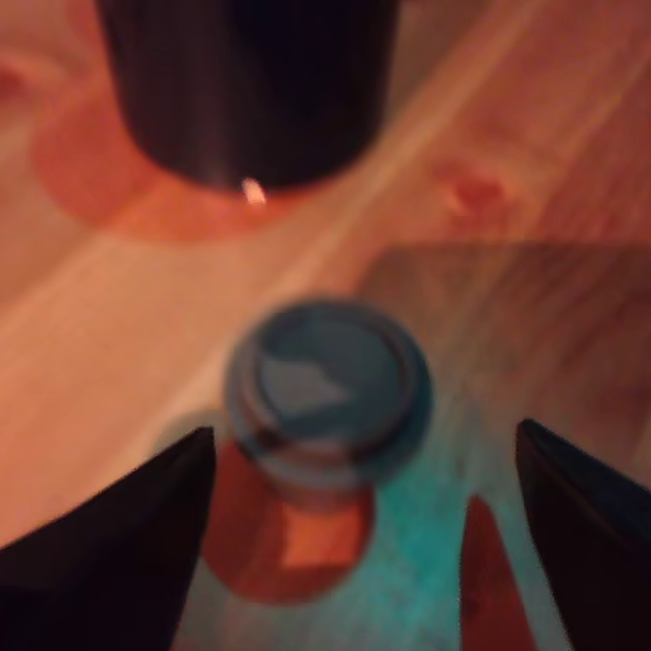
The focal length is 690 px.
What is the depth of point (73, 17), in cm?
23.4
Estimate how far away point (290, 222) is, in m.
0.19
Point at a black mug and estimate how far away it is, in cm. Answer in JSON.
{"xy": [251, 32], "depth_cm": 15.2}
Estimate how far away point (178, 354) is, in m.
0.16
